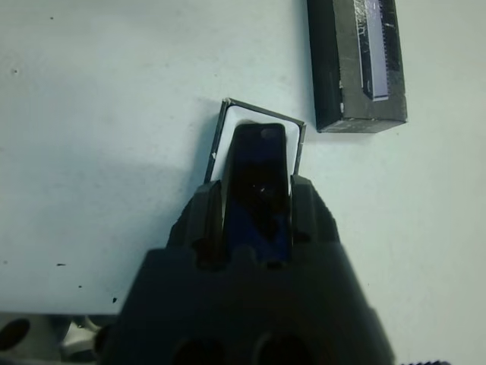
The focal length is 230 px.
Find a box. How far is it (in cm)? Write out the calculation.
Location: (355, 37)
Edges: (312, 68), (402, 62)
Size in pixels = √((402 - 312)² + (68 - 62)²) = 90 px
Actual size ≈ 6.0 cm
Distance from the camera = focal length · actual size / size in pixels = 230 · 6.0 / 90 = 15.3 cm
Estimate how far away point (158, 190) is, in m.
0.129
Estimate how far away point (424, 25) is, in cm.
19.3
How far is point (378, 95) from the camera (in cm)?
14.4
